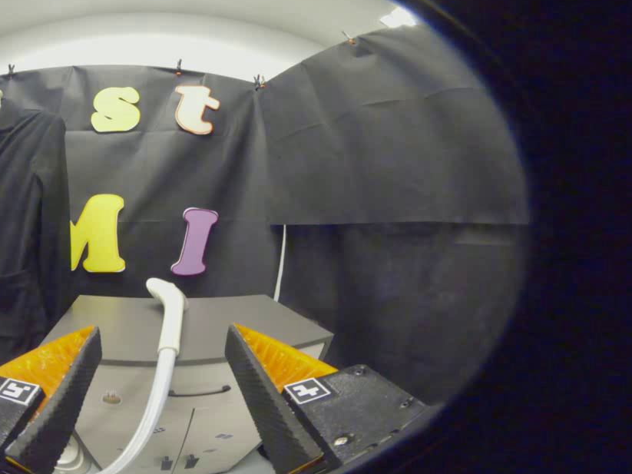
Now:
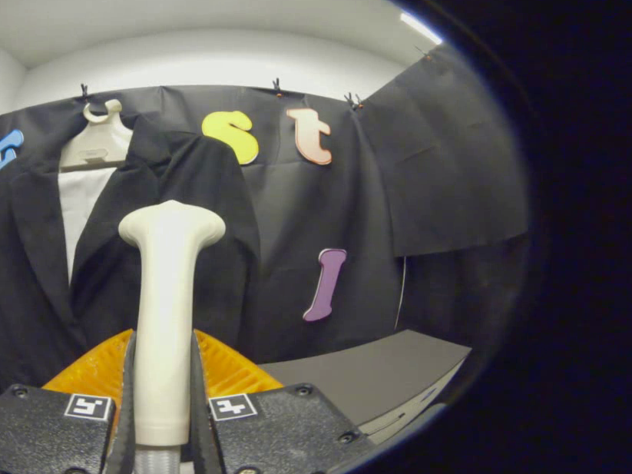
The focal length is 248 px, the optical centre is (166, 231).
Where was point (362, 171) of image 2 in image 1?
[247, 142]
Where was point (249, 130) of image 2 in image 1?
[135, 103]
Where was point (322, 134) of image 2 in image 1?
[208, 108]
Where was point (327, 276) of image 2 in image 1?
[194, 233]
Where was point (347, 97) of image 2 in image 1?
[255, 78]
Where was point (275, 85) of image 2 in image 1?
[178, 65]
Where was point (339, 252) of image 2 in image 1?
[207, 212]
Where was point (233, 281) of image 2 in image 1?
[29, 205]
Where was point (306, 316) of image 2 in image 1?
[173, 268]
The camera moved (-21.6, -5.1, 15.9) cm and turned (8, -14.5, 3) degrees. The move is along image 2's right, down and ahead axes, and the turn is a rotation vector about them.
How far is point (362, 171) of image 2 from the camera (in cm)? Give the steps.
Match in image 1: (247, 142)
Lens distortion: too large to triangulate
Depth by eye ≈ 69.1 cm
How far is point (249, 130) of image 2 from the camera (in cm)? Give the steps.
Match in image 1: (135, 103)
Lens distortion: too large to triangulate
Depth by eye ≈ 78.2 cm
